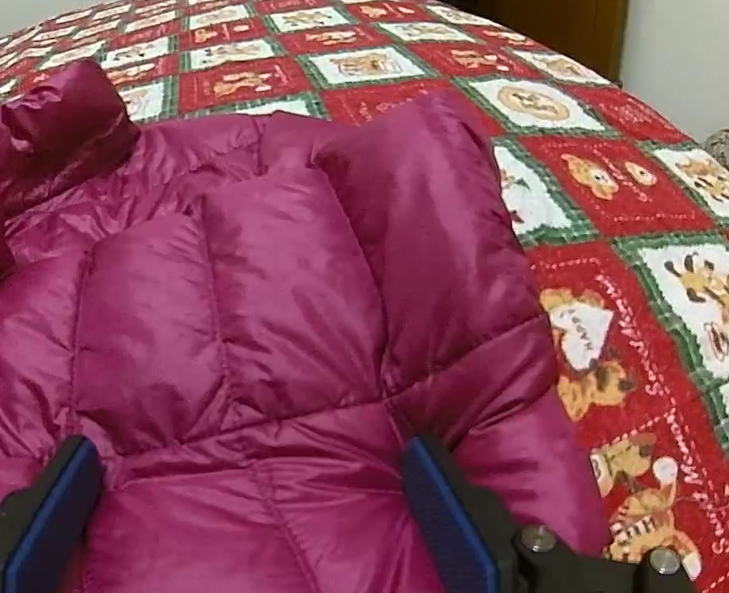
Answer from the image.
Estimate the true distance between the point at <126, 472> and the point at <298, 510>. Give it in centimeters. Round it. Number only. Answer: 4
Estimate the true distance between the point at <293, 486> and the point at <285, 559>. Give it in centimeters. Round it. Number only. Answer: 2
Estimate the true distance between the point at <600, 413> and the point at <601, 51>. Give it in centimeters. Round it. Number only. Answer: 209
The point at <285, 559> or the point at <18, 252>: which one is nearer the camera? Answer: point at <285, 559>
